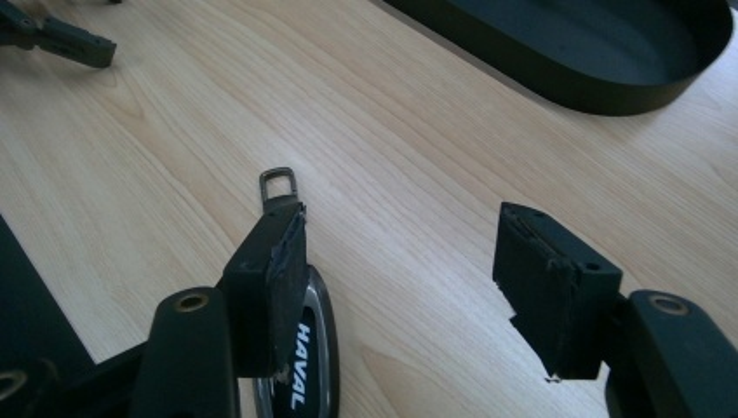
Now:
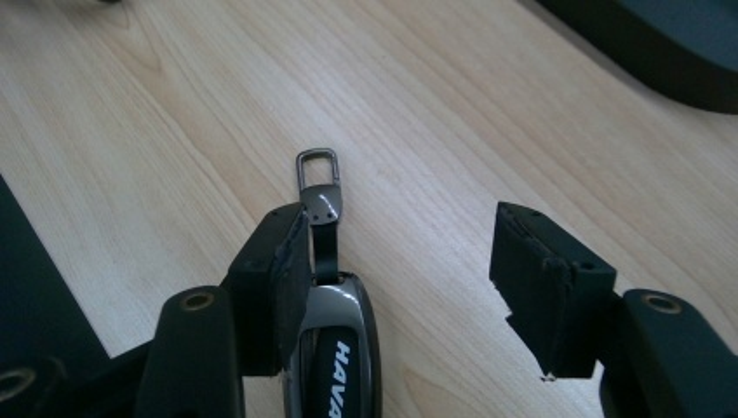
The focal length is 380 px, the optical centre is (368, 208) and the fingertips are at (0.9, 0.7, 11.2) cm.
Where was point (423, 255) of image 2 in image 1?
[372, 247]
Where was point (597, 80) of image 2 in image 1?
[508, 98]
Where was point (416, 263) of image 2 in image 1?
[366, 255]
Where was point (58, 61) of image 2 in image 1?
[54, 117]
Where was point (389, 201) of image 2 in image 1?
[340, 206]
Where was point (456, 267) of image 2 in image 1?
[402, 255]
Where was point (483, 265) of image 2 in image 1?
[424, 254]
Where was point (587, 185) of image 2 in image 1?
[507, 180]
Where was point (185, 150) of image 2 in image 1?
[164, 179]
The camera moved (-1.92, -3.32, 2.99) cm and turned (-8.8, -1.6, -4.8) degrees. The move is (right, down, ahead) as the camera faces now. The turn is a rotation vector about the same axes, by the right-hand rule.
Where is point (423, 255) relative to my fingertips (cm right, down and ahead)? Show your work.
Match in image 1: (372, 247)
Lens distortion: small
With the camera's turn undone = (372, 247) rotated by (8.8, 1.6, 4.8) degrees = (382, 189)
Parallax in y = 189 − 255 = -66 px
Pixels from centre = 189 − 208 = -19 px
Depth = (focal length × move down − pixels from centre × move ahead) ÷ parallax = (380 × (-3.32) − (-19) × 2.99) ÷ (-66) = (-1261.6 − (-56.81)) ÷ (-66) = -1204.79 ÷ (-66) = 18.3 cm
Right of the camera = (x − centre x) × depth ÷ focal length = (423 − 368) × 18.3 ÷ 380 = 2.6 cm
Down from the camera = (y − centre y) × depth ÷ focal length = (255 − 208) × 18.3 ÷ 380 = 2.3 cm
From the fingertips = (right, down, depth) − fingertips = (2.6, 2.3, 18.3) − (0.9, 0.7, 11.2) = (1.7, 1.6, 7.1) cm
Between the fingers? no
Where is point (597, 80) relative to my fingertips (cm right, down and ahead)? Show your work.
Match in image 1: (508, 98)
Lens distortion: small
With the camera's turn undone = (508, 98) rotated by (8.8, 1.6, 4.8) degrees = (541, 43)
Parallax in x = 541 − 597 = -56 px
Pixels from centre = 541 − 368 = 173 px
Depth = (focal length × move right − pixels from centre × move ahead) ÷ parallax = (380 × (-1.92) − 173 × 2.99) ÷ (-56) = (-729.6 − 517.27) ÷ (-56) = -1246.87 ÷ (-56) = 22.3 cm
Right of the camera ≈ 13.6 cm
Down from the camera ≈ -7.6 cm
From the fingertips = (right, down, depth) − fingertips = (13.6, -7.6, 22.3) − (0.9, 0.7, 11.2) = (12.7, -8.3, 11.1) cm
Between the fingers? no
